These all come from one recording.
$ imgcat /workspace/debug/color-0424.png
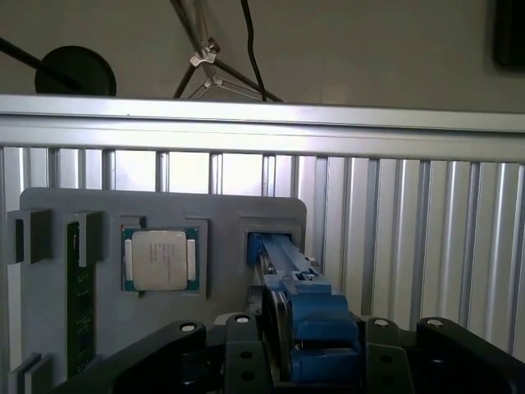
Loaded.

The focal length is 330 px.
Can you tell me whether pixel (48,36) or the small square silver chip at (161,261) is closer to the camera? The small square silver chip at (161,261) sits closer.
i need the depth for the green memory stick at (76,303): That's 22.3 centimetres.
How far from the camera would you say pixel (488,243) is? 25.7 centimetres or so.
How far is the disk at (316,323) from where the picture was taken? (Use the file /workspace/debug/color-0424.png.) It's 10.4 centimetres away.
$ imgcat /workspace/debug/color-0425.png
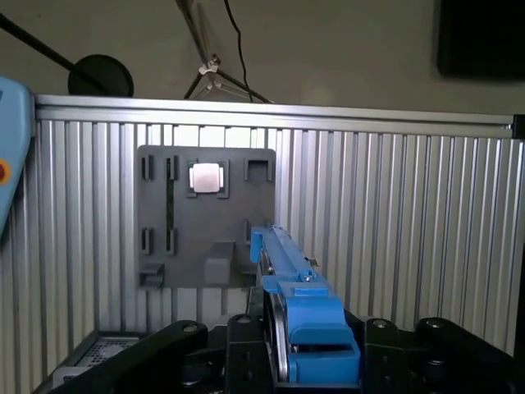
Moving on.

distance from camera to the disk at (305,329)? About 11.0 centimetres.
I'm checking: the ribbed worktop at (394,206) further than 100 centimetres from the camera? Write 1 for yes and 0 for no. 0
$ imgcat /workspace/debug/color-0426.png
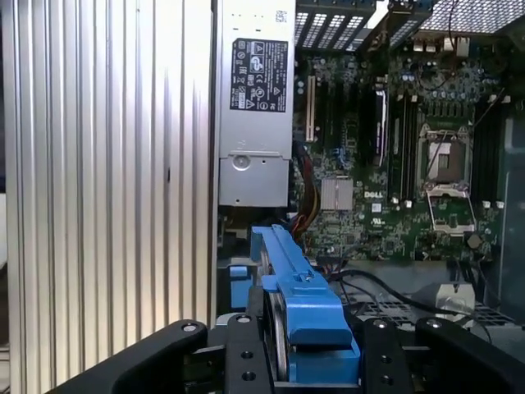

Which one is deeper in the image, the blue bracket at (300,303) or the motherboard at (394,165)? The motherboard is further.
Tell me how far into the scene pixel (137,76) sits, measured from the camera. Depth: 46.2 centimetres.
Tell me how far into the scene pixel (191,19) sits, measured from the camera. Roughly 46.0 centimetres.
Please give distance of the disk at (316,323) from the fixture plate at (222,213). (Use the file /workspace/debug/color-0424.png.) Best guess: 14.6 centimetres.
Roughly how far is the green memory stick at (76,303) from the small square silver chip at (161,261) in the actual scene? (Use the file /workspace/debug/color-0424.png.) About 6.5 centimetres.
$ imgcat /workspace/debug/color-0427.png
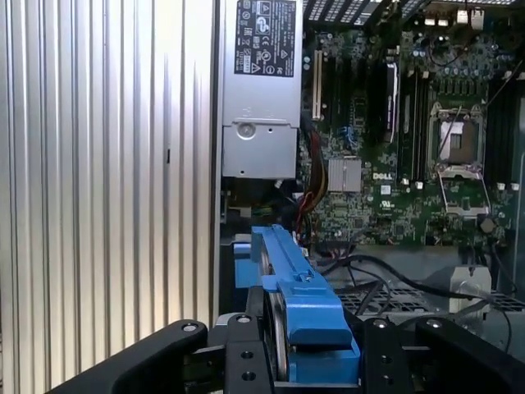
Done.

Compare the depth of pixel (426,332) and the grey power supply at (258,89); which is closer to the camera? It looks like pixel (426,332) is nearer.
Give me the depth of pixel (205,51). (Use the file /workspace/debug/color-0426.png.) Looks like 46.7 centimetres.
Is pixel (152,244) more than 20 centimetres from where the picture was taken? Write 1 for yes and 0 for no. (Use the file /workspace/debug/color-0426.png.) 1
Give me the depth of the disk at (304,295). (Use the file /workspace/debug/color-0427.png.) About 11.6 centimetres.
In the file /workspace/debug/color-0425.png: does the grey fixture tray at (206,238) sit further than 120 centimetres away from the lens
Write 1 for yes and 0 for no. 0
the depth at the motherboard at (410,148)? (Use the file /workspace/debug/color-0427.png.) I'd estimate 43.7 centimetres.
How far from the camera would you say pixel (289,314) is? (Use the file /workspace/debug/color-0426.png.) Close to 10.4 centimetres.
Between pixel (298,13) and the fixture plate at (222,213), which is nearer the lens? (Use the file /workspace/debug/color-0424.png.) The fixture plate at (222,213) sits closer.
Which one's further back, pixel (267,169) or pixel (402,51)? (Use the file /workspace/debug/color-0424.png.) Pixel (402,51) is deeper.
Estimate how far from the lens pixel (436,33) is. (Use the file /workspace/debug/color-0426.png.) 42.1 centimetres, roughly.
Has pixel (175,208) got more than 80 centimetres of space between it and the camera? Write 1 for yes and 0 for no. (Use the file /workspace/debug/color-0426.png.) 0
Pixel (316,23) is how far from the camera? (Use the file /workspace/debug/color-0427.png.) I'd say 42.3 centimetres.
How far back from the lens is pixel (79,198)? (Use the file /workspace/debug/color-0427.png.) Somewhere near 44.1 centimetres.
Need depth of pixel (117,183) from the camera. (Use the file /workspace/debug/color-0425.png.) Estimated at 48.9 centimetres.
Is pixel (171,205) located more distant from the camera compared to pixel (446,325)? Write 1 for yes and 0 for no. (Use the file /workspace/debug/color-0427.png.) 1
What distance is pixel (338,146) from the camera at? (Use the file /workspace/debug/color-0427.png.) Roughly 43.6 centimetres from the viewpoint.
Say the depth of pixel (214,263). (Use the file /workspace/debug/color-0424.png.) 23.7 centimetres, roughly.
